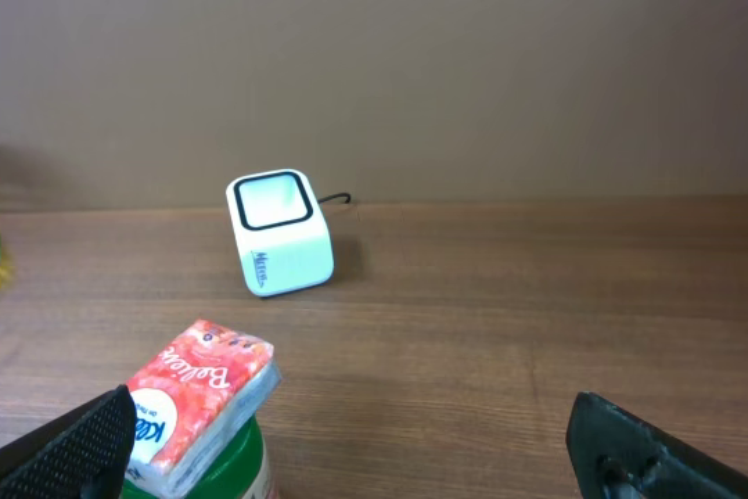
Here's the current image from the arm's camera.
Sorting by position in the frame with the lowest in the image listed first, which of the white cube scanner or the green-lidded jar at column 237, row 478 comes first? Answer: The green-lidded jar.
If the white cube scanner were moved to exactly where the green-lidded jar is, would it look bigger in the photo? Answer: Yes.
